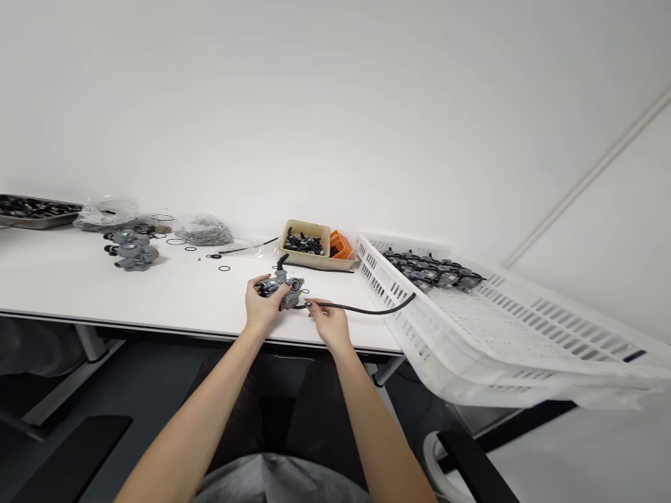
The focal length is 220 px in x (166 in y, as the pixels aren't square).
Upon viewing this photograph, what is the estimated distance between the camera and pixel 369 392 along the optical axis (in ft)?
1.040

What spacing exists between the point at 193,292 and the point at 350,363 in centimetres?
43.4

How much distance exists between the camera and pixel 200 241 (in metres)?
0.625

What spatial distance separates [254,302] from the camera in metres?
0.359

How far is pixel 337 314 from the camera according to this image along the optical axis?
388mm

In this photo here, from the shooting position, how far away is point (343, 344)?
35.8 cm

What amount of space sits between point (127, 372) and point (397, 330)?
1.203 meters

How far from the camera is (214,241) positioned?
2.154 feet

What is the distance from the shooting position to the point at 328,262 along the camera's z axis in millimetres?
674

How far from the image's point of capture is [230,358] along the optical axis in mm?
289

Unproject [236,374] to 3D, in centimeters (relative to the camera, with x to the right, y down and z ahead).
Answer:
(-13.6, 22.1, 28.2)

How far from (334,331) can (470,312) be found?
1.557 ft

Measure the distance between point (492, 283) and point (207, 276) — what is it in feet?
2.839

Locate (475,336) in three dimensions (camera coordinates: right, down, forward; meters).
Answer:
(0.315, 0.257, 0.547)

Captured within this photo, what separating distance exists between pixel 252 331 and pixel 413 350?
29.0 cm

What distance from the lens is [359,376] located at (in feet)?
1.067

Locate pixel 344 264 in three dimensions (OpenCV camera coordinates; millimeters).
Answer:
(23, 53, 695)
